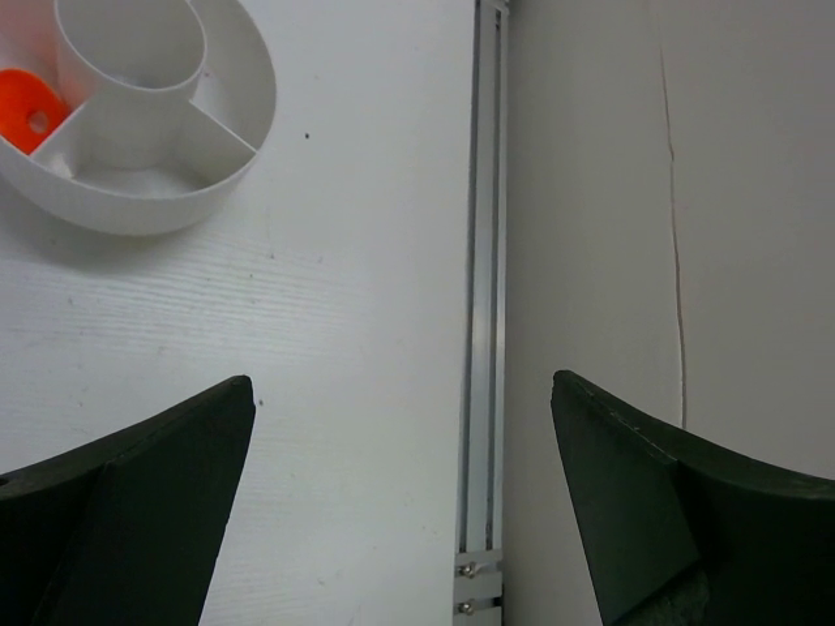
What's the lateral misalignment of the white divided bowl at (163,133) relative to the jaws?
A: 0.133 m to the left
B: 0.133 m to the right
A

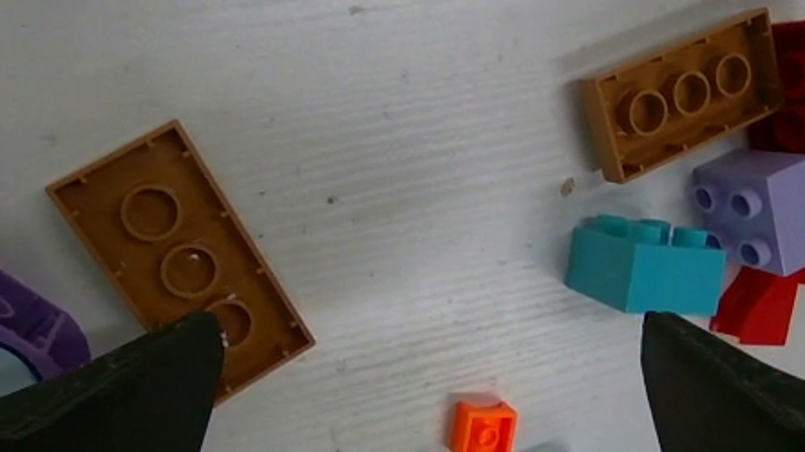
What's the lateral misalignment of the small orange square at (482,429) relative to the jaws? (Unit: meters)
0.014 m to the right

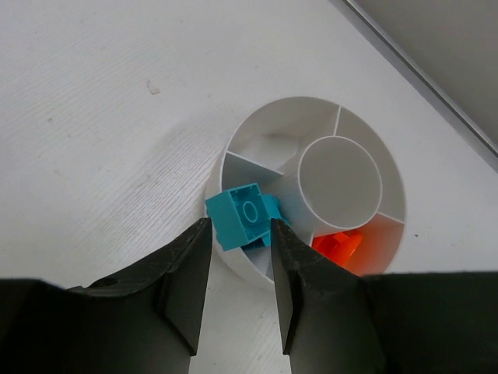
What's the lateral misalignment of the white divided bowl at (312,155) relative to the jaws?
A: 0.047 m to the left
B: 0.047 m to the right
B

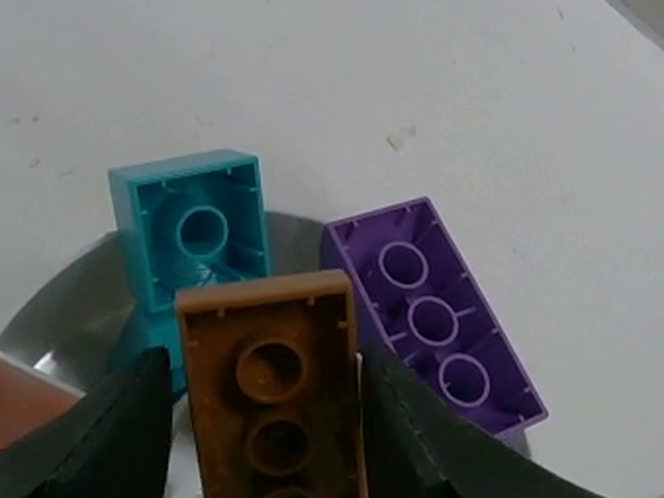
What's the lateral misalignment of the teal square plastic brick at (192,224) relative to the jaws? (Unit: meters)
0.018 m to the left

